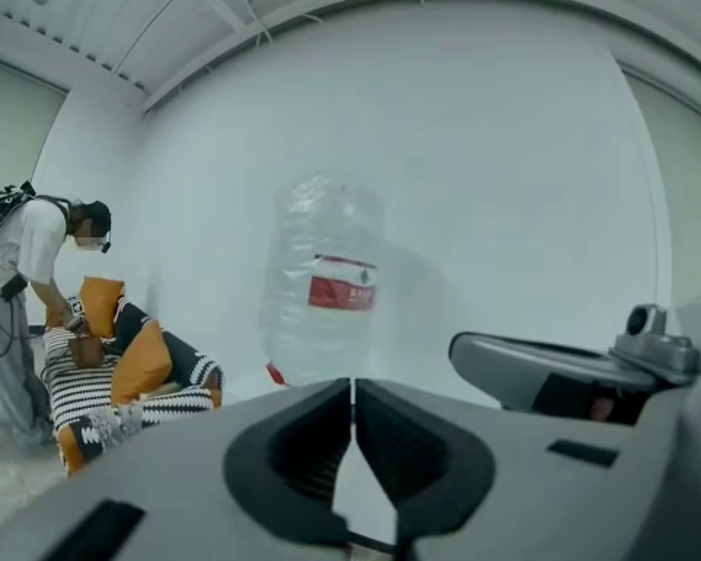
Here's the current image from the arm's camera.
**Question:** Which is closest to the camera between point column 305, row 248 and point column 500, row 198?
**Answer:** point column 305, row 248

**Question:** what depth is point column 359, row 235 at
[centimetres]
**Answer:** 44.5 centimetres

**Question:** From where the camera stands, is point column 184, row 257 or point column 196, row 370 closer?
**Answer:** point column 196, row 370

